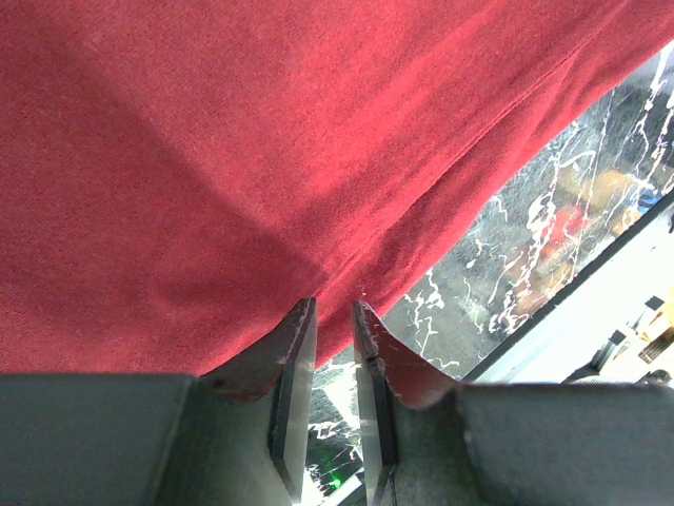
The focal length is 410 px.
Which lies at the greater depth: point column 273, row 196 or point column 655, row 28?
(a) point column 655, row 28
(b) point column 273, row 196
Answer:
(a)
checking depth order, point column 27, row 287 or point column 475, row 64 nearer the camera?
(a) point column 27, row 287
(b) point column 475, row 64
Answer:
(a)
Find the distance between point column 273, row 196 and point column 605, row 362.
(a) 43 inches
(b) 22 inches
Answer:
(a)
